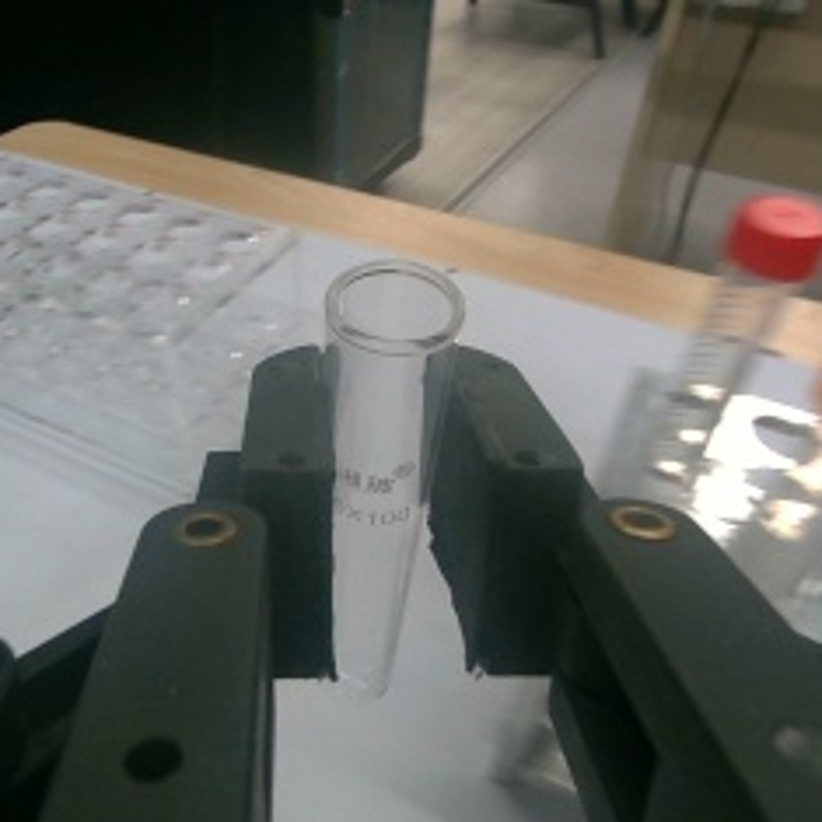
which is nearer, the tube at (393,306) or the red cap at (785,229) tube
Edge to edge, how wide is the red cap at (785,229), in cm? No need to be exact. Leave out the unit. 2
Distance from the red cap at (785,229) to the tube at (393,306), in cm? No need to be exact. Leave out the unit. 12
